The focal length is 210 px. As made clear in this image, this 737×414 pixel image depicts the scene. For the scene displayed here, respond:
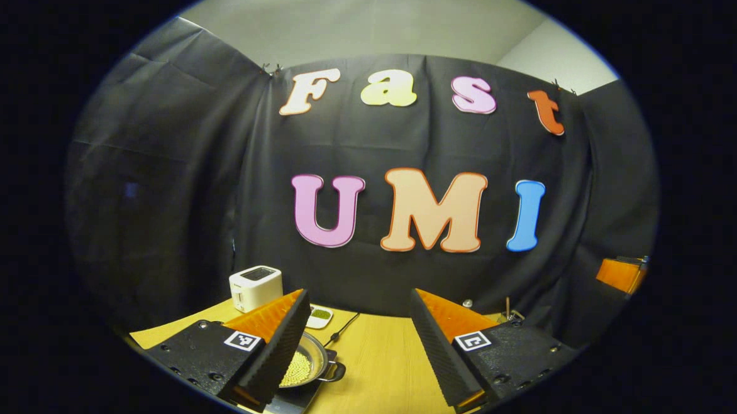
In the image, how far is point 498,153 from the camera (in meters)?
0.587

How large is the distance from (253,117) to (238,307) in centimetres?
97.8

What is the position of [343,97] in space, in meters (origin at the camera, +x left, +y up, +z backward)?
(0.099, 0.514, -0.709)

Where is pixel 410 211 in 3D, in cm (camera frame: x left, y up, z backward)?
(-13.8, -1.7, -65.2)

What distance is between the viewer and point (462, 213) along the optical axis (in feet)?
2.025

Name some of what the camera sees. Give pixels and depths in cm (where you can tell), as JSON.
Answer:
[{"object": "pot", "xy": [304, 366]}, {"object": "toaster", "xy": [254, 288], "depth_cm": 53.8}, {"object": "cooktop", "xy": [294, 402]}]

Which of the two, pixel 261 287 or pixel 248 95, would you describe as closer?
pixel 261 287

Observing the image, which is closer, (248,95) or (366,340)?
(366,340)

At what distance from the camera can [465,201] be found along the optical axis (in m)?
0.619

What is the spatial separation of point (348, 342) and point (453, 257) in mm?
481

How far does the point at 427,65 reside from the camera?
0.629 m

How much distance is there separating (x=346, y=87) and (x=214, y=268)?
3.596ft

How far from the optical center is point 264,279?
0.604 meters

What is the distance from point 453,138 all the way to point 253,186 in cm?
83.1

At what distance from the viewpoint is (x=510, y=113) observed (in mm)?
569

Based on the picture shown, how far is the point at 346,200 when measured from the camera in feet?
2.275

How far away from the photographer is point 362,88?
679mm
